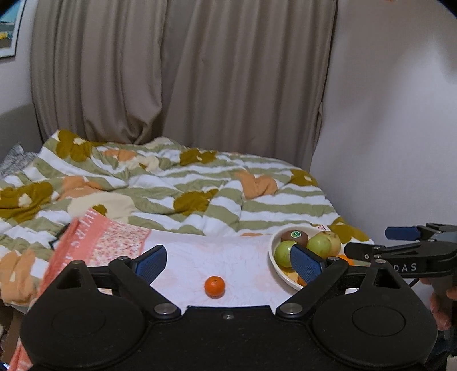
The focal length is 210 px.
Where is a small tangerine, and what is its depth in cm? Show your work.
Location: (214, 286)
Edges: (203, 287), (225, 287)
Size in the image = 225 - 203 = 22 px
Real size ~ 3.7 cm
Distance from the camera = focal length * real size / size in the image = 210 * 3.7 / 22 = 35.3 cm
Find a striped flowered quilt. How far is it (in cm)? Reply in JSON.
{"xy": [199, 185], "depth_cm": 98.8}
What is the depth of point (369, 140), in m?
0.90
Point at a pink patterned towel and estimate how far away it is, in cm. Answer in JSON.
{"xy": [94, 237], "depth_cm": 41.0}
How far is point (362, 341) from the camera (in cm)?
4.0
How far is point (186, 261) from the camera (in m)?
0.41
